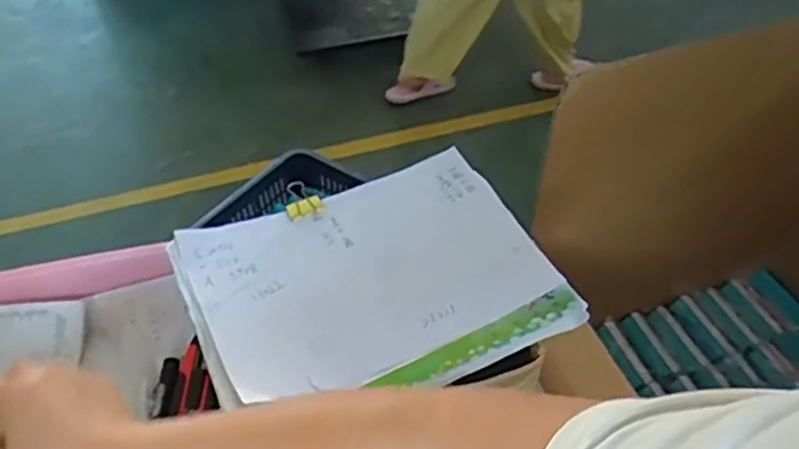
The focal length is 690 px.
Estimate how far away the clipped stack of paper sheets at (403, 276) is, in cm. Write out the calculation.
Edges: (212, 382), (563, 275)
Actual span ≈ 31.0 cm
Span in pixels = √((563 − 212)² + (382 − 275)²) = 367 px
Distance = focal length × actual span / span in pixels = 690 × 31.0 / 367 = 58.3 cm
